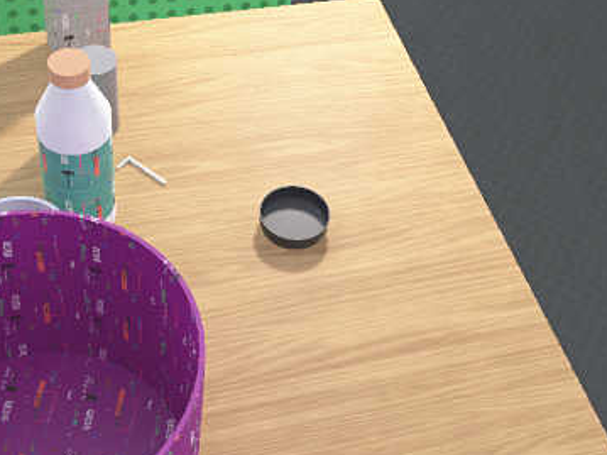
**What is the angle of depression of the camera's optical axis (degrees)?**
50

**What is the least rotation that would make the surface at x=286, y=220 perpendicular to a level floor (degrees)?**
90

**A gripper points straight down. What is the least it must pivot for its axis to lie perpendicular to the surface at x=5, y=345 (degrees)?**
87

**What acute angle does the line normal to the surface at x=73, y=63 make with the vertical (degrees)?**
0

